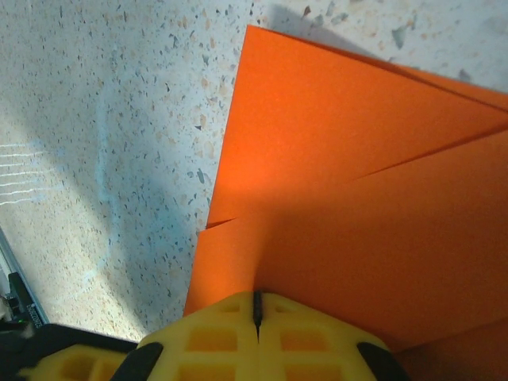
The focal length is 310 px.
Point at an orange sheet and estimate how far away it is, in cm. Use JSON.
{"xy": [362, 182], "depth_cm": 6.4}
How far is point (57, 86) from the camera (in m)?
0.187
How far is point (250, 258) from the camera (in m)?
0.091
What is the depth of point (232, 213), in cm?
9.2
